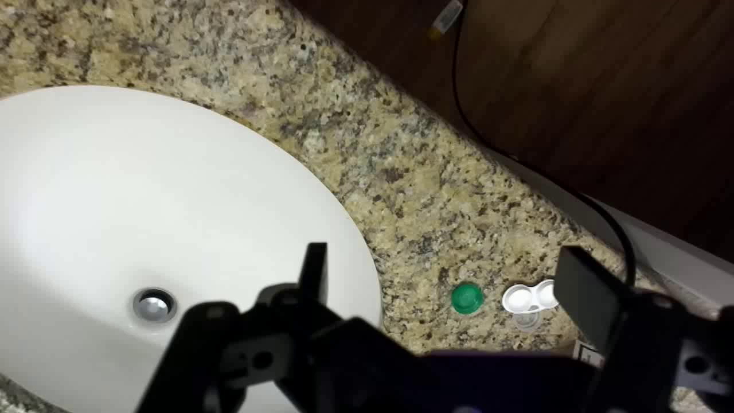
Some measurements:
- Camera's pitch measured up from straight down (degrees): 24°
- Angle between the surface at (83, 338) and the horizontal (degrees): 8°
